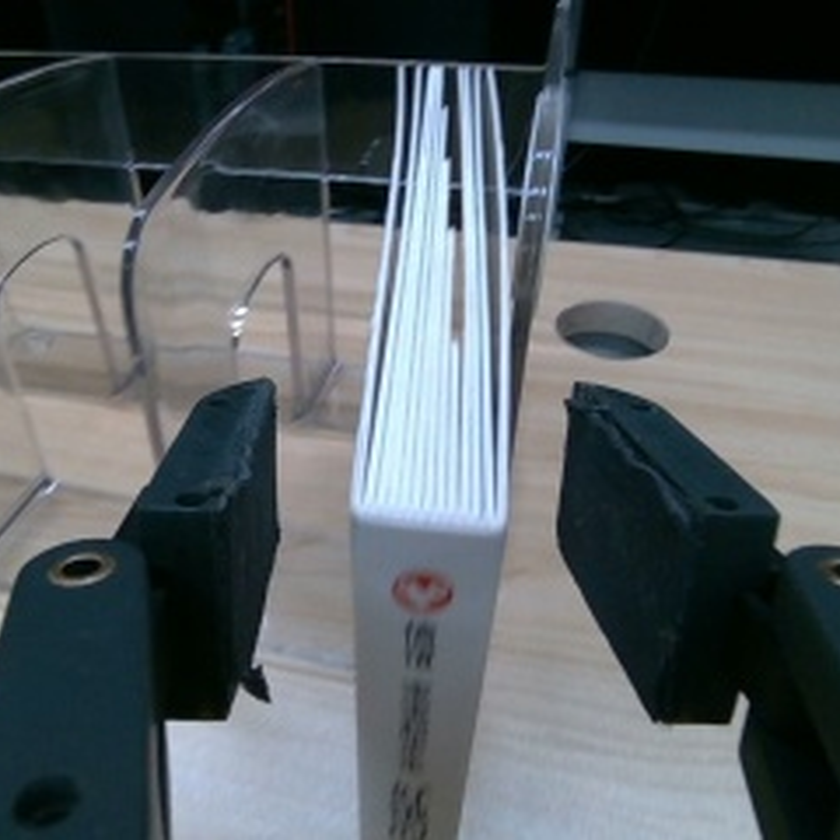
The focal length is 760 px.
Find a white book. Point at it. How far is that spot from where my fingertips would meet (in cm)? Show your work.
Where the fingertips would meet: at (419, 464), depth ~ 11.2 cm
White book: at (428, 491), depth ~ 7.8 cm
Ahead = object depth - fingertip depth = 7.8 - 11.2 = -3.4 cm
Right of the fingertips ~ -0.2 cm
Down from the fingertips ~ 0.1 cm
Straight-line distance = sqrt(ahead**2 + right**2 + down**2) = sqrt((-3.4)**2 + (-0.2)**2 + 0.1**2) = 3.4 cm
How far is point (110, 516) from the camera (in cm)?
26.1
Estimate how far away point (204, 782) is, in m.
0.190
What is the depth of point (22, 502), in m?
0.257
